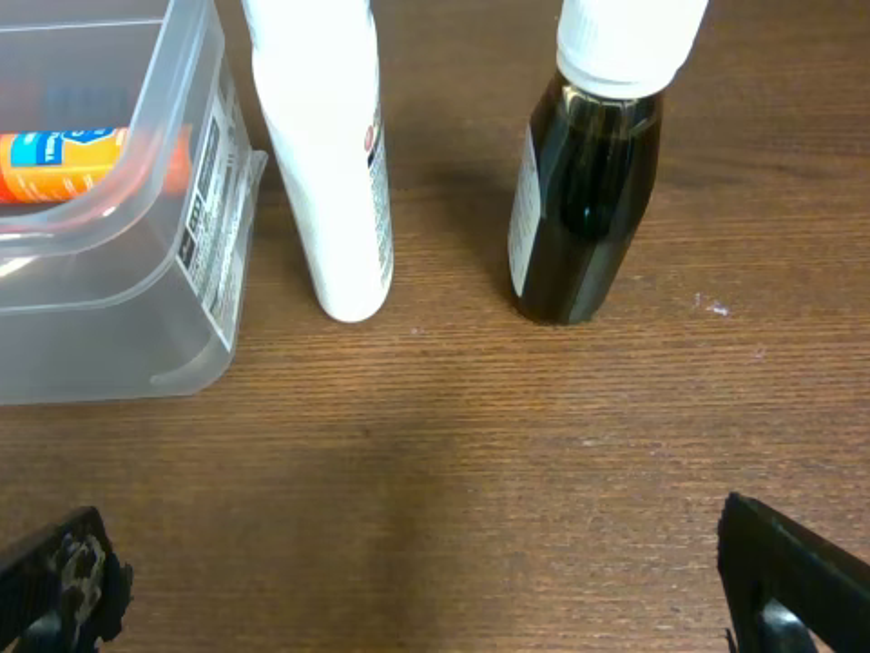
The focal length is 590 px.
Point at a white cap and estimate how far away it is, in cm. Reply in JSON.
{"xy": [626, 37], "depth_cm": 12.6}
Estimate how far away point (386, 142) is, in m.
0.264
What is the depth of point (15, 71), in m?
0.228
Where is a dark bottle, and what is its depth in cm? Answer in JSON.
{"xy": [595, 126], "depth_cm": 14.5}
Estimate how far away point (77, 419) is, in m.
0.205
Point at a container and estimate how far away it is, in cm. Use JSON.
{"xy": [15, 302], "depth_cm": 14.3}
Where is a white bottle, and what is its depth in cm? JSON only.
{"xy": [312, 35], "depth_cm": 12.7}
